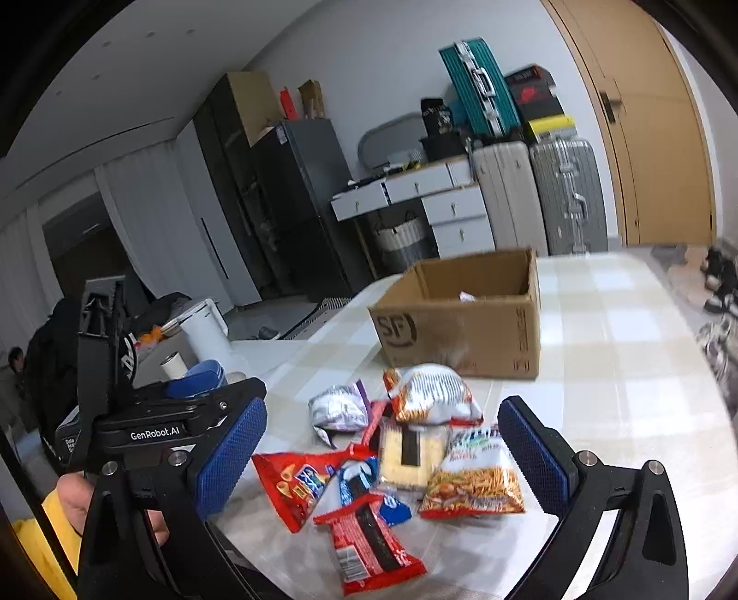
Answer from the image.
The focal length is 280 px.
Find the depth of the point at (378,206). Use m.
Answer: Approx. 1.60 meters.
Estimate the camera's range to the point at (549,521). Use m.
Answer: Approx. 0.14 meters.
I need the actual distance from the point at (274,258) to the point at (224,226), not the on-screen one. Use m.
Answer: Approx. 0.78 meters.
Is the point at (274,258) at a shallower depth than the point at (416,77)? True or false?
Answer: False.
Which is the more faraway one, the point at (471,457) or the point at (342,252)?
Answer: The point at (342,252).
